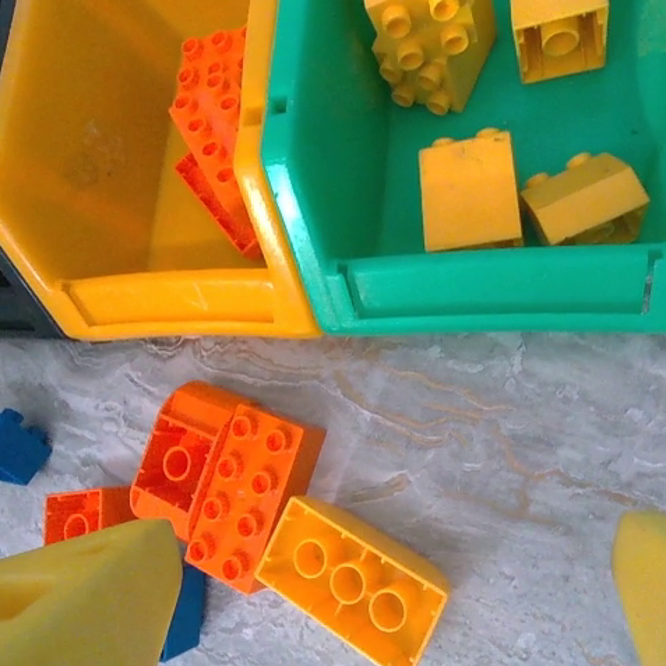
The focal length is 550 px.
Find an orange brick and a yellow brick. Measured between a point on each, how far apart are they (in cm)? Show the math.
Orange brick: at (268, 454), depth: about 20.4 cm
Yellow brick: at (560, 35), depth: about 19.5 cm
Gap in the image plane: about 18.7 cm
Depth gap = 20.4 - 19.5 = 0.9 cm
Total distance = sqrt(gap in the image plane^2 + depth gap^2) = sqrt(18.7^2 + 0.9^2) = 18.7 cm
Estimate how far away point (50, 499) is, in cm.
23.1
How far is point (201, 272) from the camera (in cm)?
19.9
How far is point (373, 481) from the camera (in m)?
0.209
